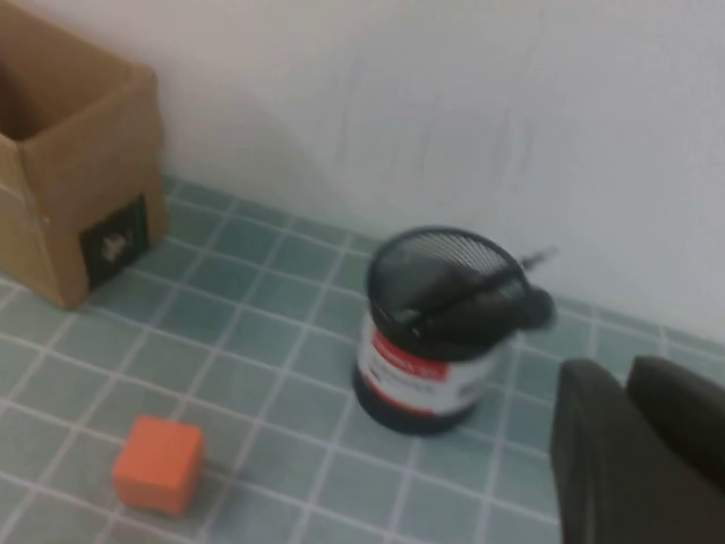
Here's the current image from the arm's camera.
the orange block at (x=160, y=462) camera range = 36 centimetres.
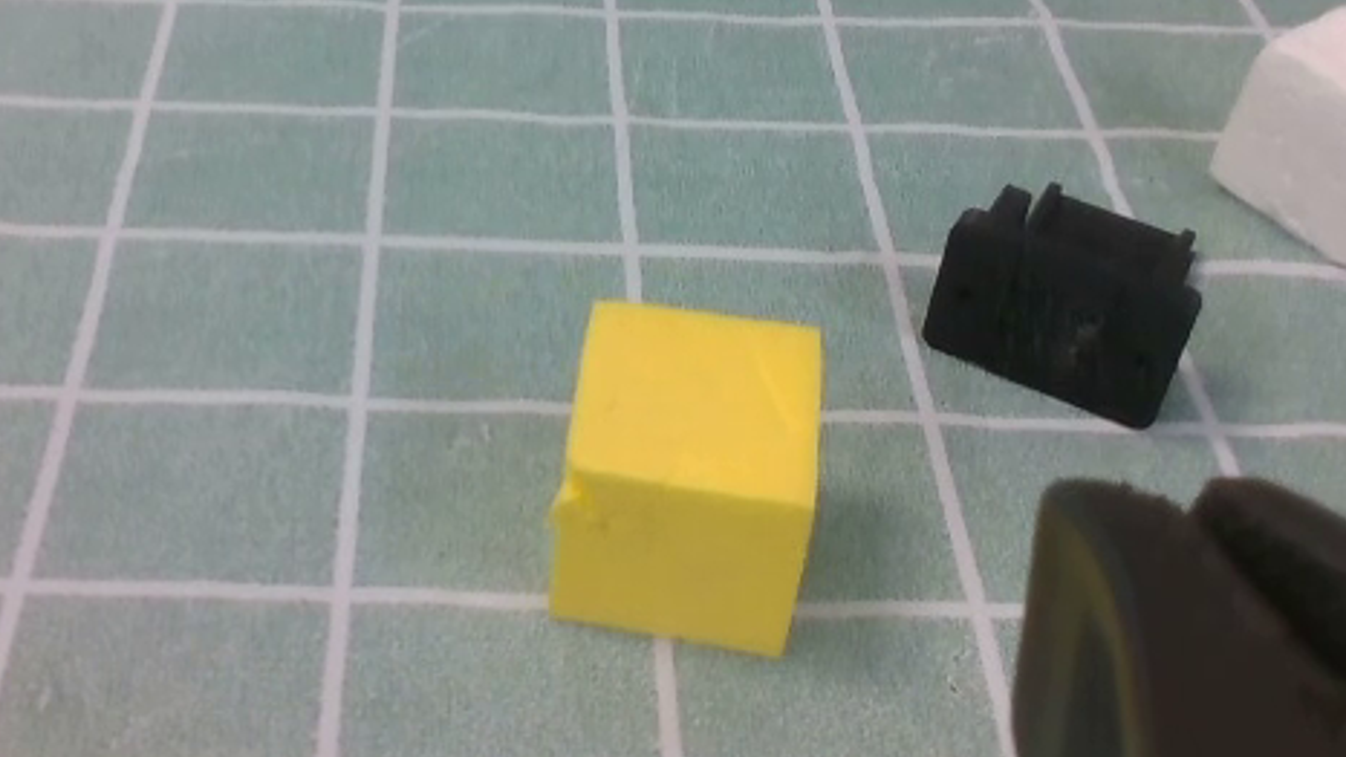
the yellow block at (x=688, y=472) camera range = 24 centimetres.
